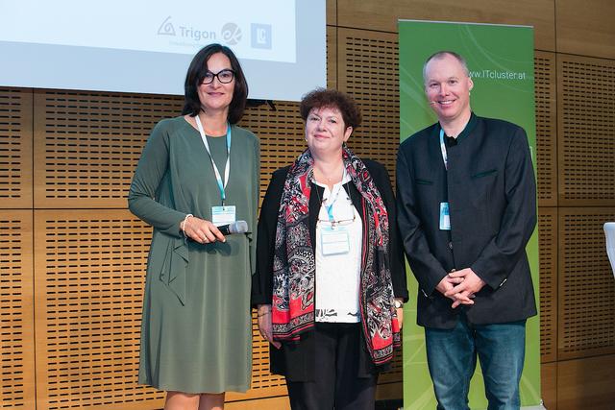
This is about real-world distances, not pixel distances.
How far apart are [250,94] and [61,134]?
102cm

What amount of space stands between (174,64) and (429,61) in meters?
1.44

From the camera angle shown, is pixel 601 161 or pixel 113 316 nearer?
pixel 113 316

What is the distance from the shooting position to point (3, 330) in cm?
295

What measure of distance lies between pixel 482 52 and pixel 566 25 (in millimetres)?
1398

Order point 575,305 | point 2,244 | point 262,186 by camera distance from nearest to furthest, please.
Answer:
1. point 2,244
2. point 262,186
3. point 575,305

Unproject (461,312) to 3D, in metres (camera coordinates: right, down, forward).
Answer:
(0.52, 0.36, 1.92)

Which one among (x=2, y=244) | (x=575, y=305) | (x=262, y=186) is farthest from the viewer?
(x=575, y=305)

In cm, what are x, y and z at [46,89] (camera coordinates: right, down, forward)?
(-137, -60, 300)

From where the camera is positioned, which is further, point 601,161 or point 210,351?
point 601,161

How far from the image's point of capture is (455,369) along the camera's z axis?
1.97m

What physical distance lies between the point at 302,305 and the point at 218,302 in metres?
0.33

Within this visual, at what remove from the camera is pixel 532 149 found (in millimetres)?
3293

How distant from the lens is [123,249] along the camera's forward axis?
3.19 metres

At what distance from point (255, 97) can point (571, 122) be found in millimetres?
2462

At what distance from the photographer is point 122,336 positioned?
3178 mm

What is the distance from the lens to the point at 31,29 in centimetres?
263

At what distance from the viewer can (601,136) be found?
4.30m

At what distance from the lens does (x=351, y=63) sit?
12.0ft

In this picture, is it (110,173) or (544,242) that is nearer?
(110,173)

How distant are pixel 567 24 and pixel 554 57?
0.28 meters

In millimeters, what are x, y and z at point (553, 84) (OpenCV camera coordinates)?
(1775, -868, 4145)

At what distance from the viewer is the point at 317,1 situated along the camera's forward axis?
3.21 meters
